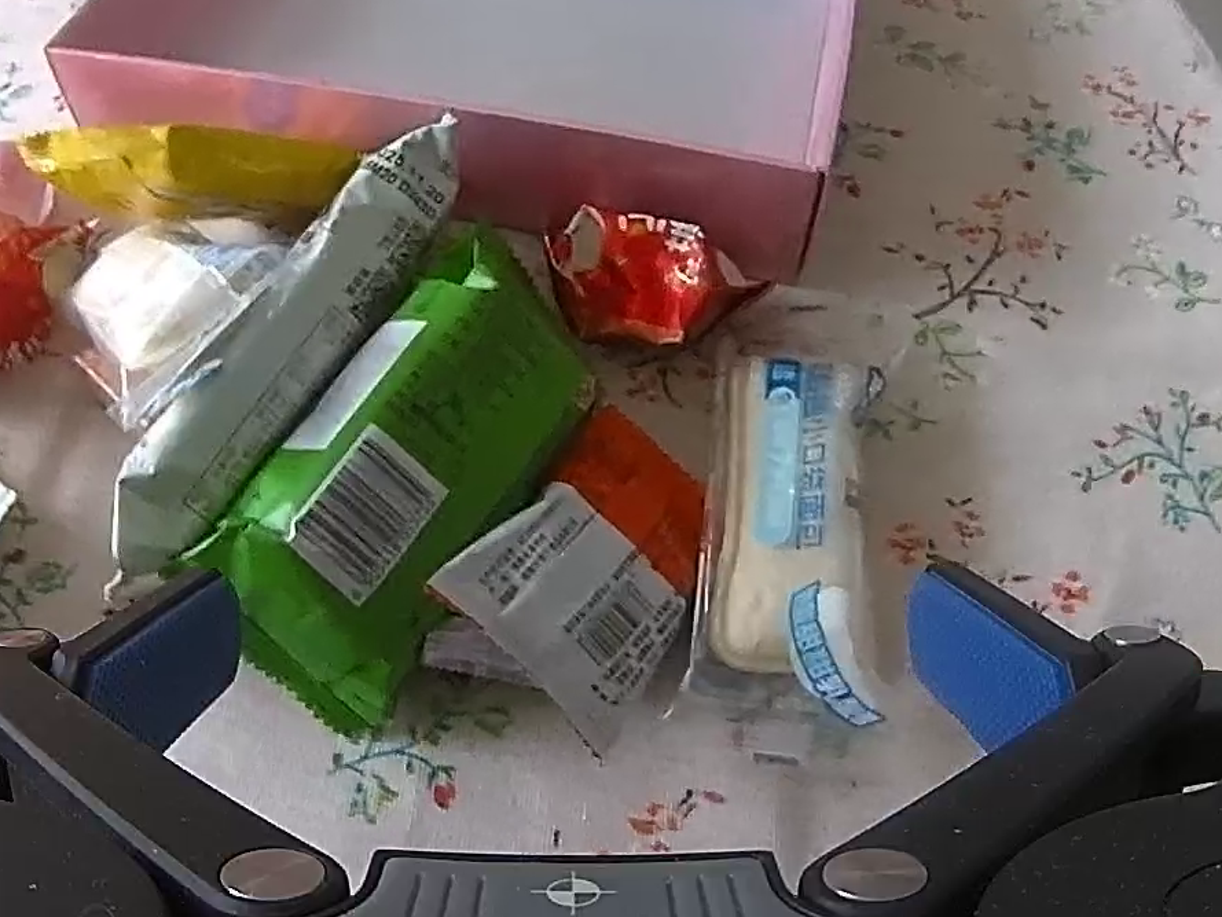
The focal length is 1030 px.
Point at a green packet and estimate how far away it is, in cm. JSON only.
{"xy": [411, 466], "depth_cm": 22.9}
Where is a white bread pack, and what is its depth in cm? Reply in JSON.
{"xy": [789, 535], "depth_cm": 25.1}
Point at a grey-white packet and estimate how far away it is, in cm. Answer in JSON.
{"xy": [597, 604], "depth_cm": 23.6}
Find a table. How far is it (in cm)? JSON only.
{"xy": [1195, 340], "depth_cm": 30.3}
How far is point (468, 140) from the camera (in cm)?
29.6
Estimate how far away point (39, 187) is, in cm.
32.1
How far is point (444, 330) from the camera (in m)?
0.242
